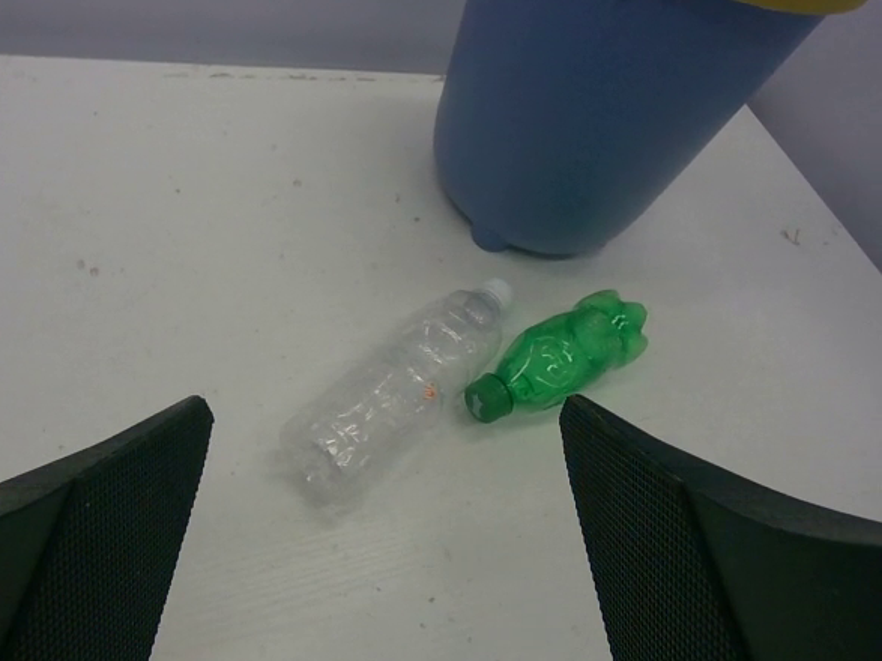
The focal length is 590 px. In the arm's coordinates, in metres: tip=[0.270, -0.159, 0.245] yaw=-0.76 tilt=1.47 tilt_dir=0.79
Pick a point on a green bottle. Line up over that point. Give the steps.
Green bottle: at (559, 355)
Where the gripper would land: (298, 619)
Error right in the image ≈ 0.159 m
Error up in the image ≈ 0.168 m
Image right, in the arm's axes = (cos(yaw), sin(yaw)) = (cos(-0.76), sin(-0.76)) = (0.725, -0.689)
Image up, in the arm's axes = (-sin(yaw), cos(yaw)) = (0.689, 0.725)
Move = error right · image right + error up · image up = 0.159 · (0.725, -0.689) + 0.168 · (0.689, 0.725) = (0.231, 0.012) m
Target = tip + move = (0.270, -0.159) + (0.231, 0.012) = (0.501, -0.147) m
Length of the move = √(0.231² + 0.012²) = 0.231 m
Lined up already (within 0.02 m)? 0.231 ≥ 0.02, so no
